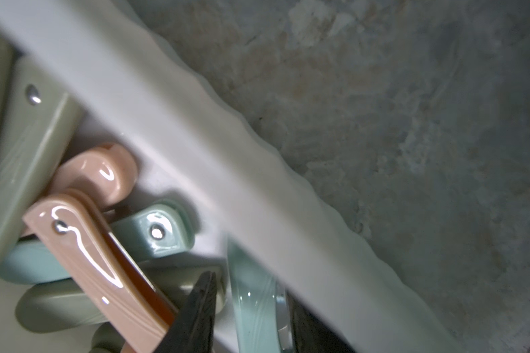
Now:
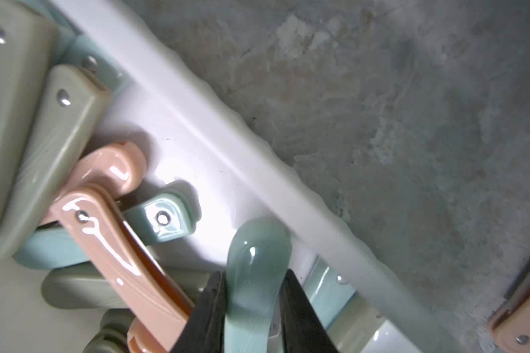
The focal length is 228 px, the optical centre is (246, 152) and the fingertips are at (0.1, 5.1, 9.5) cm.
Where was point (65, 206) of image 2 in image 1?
[40, 216]
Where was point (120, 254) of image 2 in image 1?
[104, 269]
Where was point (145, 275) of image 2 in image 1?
[132, 292]
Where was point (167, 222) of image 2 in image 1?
[161, 237]
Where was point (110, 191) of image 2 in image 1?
[95, 199]
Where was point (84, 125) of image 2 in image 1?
[60, 126]
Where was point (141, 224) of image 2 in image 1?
[134, 238]
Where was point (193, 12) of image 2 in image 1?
out of view
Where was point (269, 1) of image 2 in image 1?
out of view
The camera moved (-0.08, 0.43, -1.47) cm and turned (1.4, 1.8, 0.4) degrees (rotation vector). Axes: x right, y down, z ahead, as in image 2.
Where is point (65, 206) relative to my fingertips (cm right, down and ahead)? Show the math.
Match in image 1: (40, 216)
Lens distortion: small
Without the rotation = (40, 216) rotated by (-1.4, -1.8, -0.4) degrees = (25, 226)
Parallax in x = 25 - 65 = -40 px
Pixels from centre = 25 - 246 = -221 px
Depth = (focal length * move right - pixels from centre * move ahead) / parallax = (228 * (-0.08) - (-221) * (-1.47)) / (-40) = (-18.24 - 324.87) / (-40) = -343.11 / (-40) = 8.6 cm
Right of the camera: about -6.9 cm
Down from the camera: about 1.9 cm
From the fingertips = (right, down, depth) - fingertips = (-6.9, 1.9, 8.6) - (0.1, 5.1, 9.5) = (-7.0, -3.2, -0.9) cm
If I closed now, would that point be between the fingertips? no
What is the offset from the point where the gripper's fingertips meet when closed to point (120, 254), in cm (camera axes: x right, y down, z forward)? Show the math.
Match in image 1: (104, 269)
Lens distortion: small
Without the rotation = (104, 269) rotated by (-1.4, -1.8, -0.4) degrees = (93, 280)
Parallax in x = 93 - 120 = -27 px
Pixels from centre = 93 - 246 = -153 px
Depth = (focal length * move right - pixels from centre * move ahead) / parallax = (228 * (-0.08) - (-153) * (-1.47)) / (-27) = (-18.24 - 224.91) / (-27) = -243.15 / (-27) = 9.0 cm
Right of the camera: about -5.0 cm
Down from the camera: about 3.8 cm
From the fingertips = (right, down, depth) - fingertips = (-5.0, 3.8, 9.0) - (0.1, 5.1, 9.5) = (-5.1, -1.3, -0.5) cm
If I closed now, would that point be between the fingertips? no
